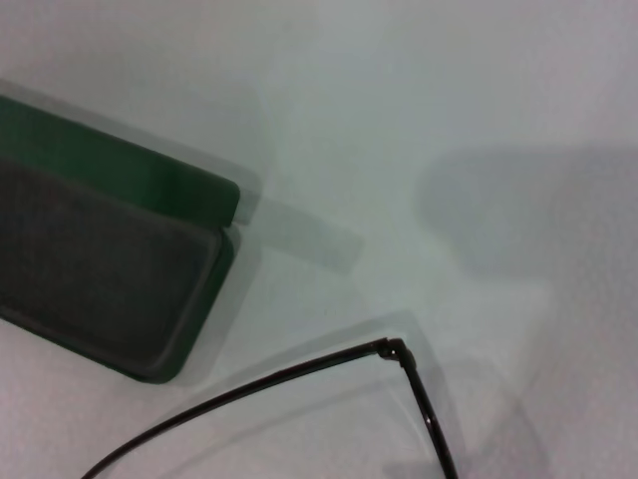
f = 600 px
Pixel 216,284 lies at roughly 25 centimeters from the camera.
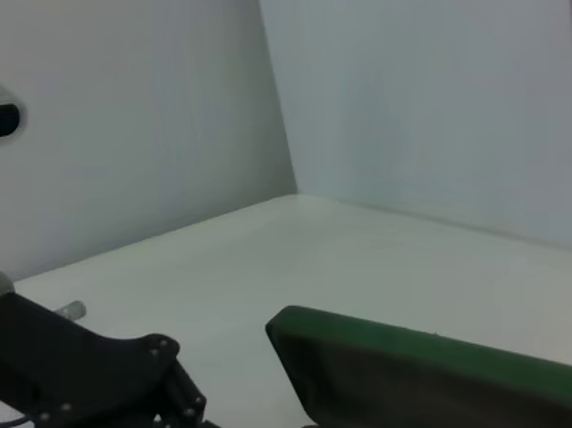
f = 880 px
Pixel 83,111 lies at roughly 84 centimeters from the camera.
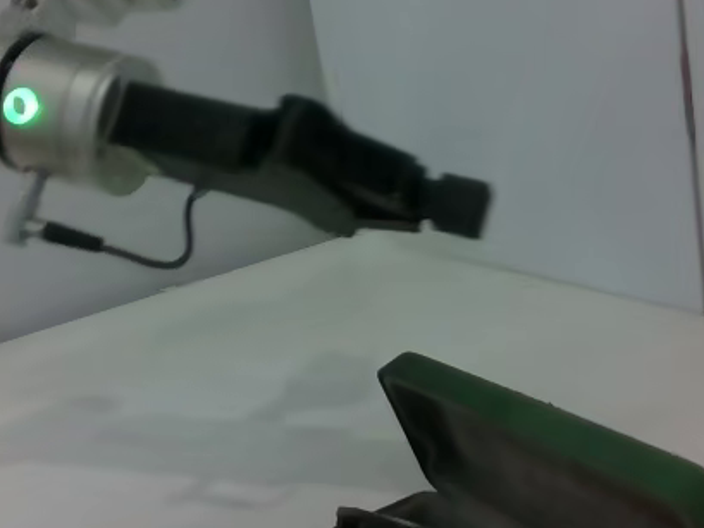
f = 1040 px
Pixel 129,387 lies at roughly 67 centimeters from the camera.
